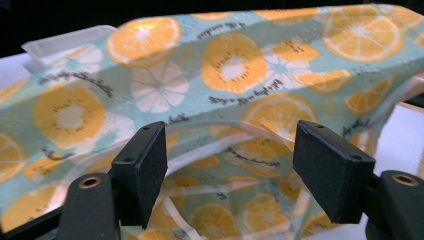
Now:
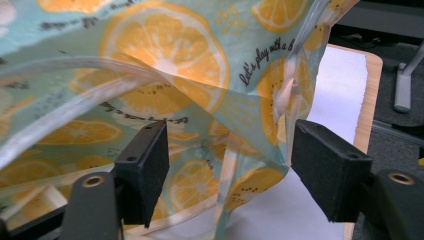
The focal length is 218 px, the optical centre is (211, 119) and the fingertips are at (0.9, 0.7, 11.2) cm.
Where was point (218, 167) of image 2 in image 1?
[285, 202]
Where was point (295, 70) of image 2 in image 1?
[366, 140]
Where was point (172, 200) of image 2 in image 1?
[244, 222]
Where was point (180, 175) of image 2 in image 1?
[251, 203]
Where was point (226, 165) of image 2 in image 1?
[300, 202]
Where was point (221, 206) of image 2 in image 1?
[293, 235]
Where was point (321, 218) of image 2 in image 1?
out of view
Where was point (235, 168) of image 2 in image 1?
[309, 206]
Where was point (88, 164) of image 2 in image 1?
[182, 182]
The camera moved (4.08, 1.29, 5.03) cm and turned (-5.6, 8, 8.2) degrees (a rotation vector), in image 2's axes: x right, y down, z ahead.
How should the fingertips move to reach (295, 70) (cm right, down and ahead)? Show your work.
In image 1: (366, 140)
Lens distortion: small
With the camera's turn undone = (366, 140) rotated by (5.6, -8, -8.2) degrees = (324, 99)
Shift in x = 324 - 295 = 29 px
Pixels from centre = 324 - 211 = 113 px
Depth = (focal length * move right - pixels from centre * move ahead) / shift = (218 * 4.08 - 113 * 5.03) / 29 = (889.44 - 568.39) / 29 = 321.05 / 29 = 11.1 cm
Right of the camera = (x - centre x) * depth / focal length = (295 - 211) * 11.1 / 218 = 4.3 cm
Down from the camera = (y - centre y) * depth / focal length = (70 - 119) * 11.1 / 218 = -2.5 cm
From the fingertips = (right, down, depth) - fingertips = (4.3, -2.5, 11.1) - (0.9, 0.7, 11.2) = (3.4, -3.2, -0.1) cm
Would the fingertips close on that exact spot? no
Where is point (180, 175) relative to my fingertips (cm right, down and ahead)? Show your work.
In image 1: (251, 203)
Lens distortion: small
With the camera's turn undone = (251, 203) rotated by (5.6, -8, -8.2) degrees = (229, 174)
Shift in x = 229 - 180 = 49 px
Pixels from centre = 229 - 211 = 18 px
Depth = (focal length * move right - pixels from centre * move ahead) / shift = (218 * 4.08 - 18 * 5.03) / 49 = (889.44 - 90.54) / 49 = 798.9 / 49 = 16.3 cm
Right of the camera = (x - centre x) * depth / focal length = (180 - 211) * 16.3 / 218 = -2.3 cm
Down from the camera = (y - centre y) * depth / focal length = (175 - 119) * 16.3 / 218 = 4.2 cm
From the fingertips = (right, down, depth) - fingertips = (-2.3, 4.2, 16.3) - (0.9, 0.7, 11.2) = (-3.2, 3.5, 5.1) cm
Would the fingertips close on that exact spot? no
